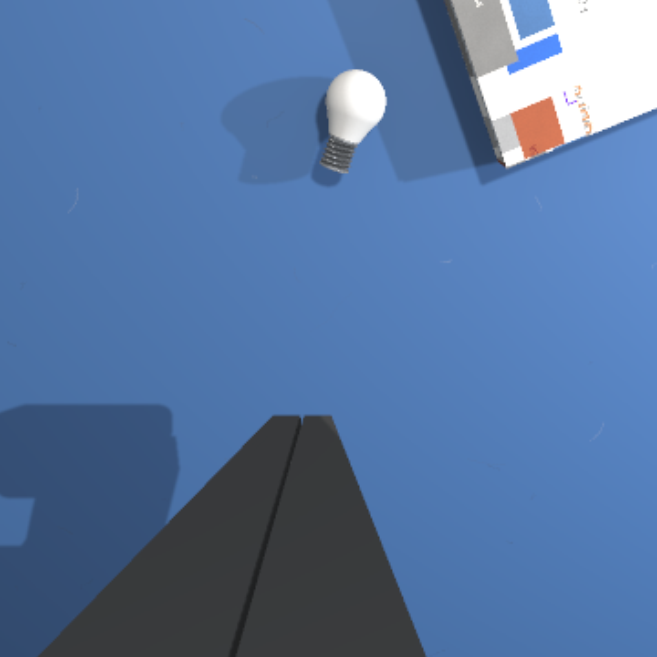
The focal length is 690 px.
From the camera's point of view, is the surface at (426, 385) or the bulb @ (351, 115) farther away?
The surface at (426, 385).

Check if the surface at (342, 121) is closer to camera than the surface at (30, 648).
Yes.

In this picture, how far from the camera is the surface at (267, 367)? Roughly is fine. Write numbers in words.
Three hundred fifty-nine millimetres.

i need the depth for the surface at (245, 364)
Roughly is fine. Write numbers in words.
Three hundred fifty-nine millimetres.

How far does the surface at (424, 66) lie from the point of view of this shot? Roughly is fine. Write numbers in words.
Three hundred three millimetres.

How far is the surface at (415, 588) from where the picture was taken? Roughly is fine. Write numbers in words.
Four hundred five millimetres.

Kindly provide the distance between the surface at (415, 588) and the bulb @ (351, 115). Roughly is fine. Write numbers in words.
Two hundred seventy-four millimetres.

